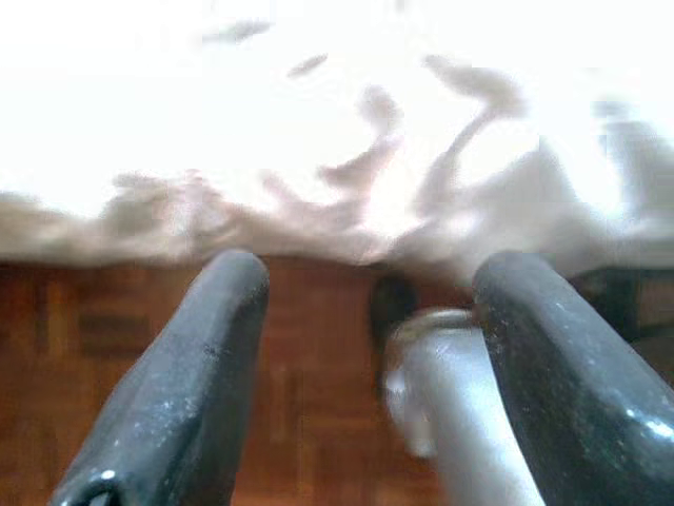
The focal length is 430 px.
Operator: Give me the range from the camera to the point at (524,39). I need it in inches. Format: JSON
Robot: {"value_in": 7.5}
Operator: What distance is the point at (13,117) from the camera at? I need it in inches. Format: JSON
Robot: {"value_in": 7.2}
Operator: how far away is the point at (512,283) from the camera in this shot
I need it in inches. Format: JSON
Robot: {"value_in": 3.3}
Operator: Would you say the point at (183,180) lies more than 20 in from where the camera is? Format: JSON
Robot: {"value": false}
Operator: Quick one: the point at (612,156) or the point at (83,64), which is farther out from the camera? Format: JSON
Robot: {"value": "point at (612,156)"}
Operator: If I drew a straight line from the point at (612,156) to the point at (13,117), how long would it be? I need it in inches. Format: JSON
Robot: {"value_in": 10.7}
